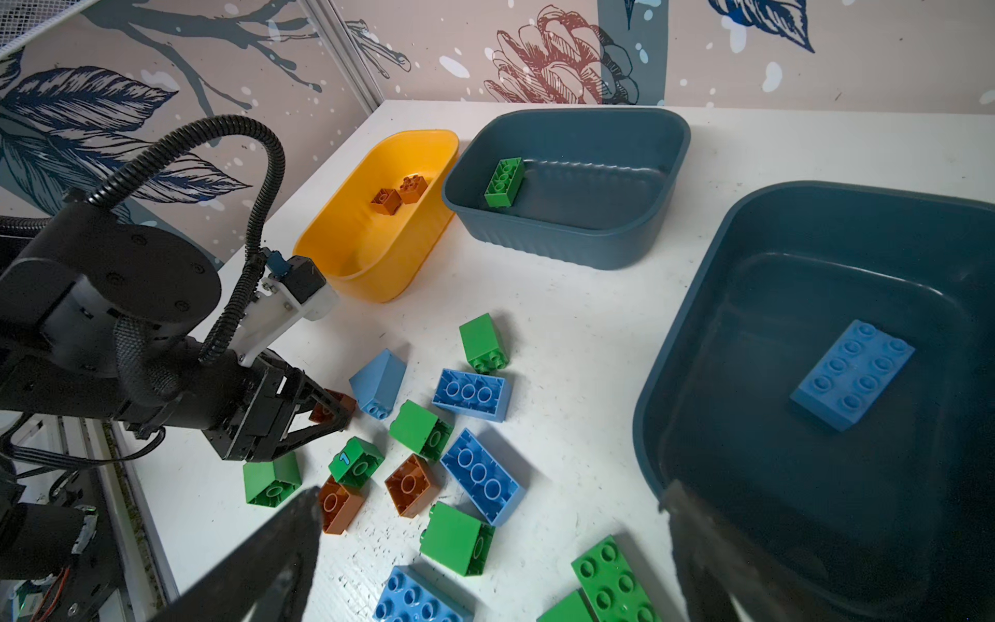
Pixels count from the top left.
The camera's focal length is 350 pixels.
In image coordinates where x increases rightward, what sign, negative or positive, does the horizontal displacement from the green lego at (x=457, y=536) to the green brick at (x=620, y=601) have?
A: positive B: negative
A
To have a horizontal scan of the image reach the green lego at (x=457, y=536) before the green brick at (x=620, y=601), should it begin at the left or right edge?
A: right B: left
B
